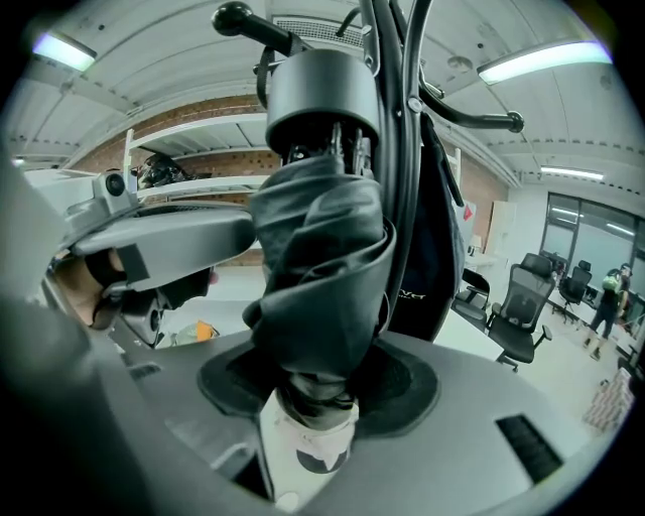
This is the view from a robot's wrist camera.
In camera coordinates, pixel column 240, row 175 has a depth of 1.370 meters.
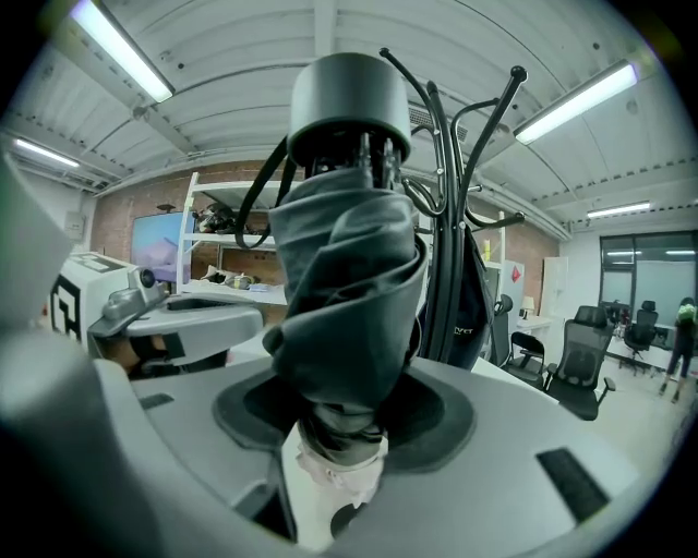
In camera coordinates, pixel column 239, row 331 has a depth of 0.103 meters.
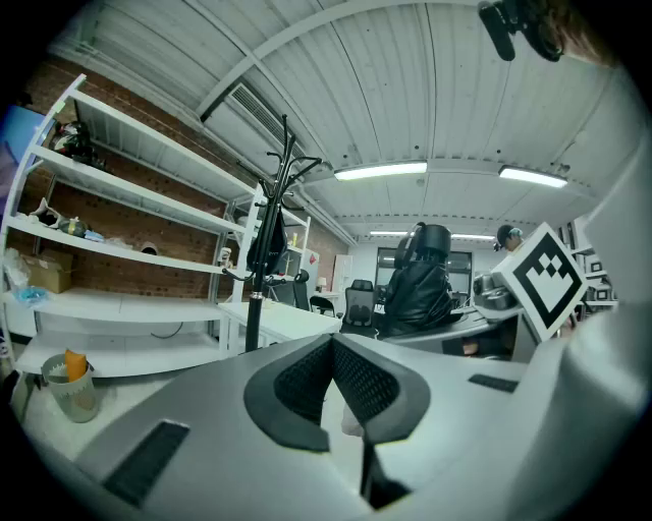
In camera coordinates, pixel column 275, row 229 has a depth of 0.624 meters.
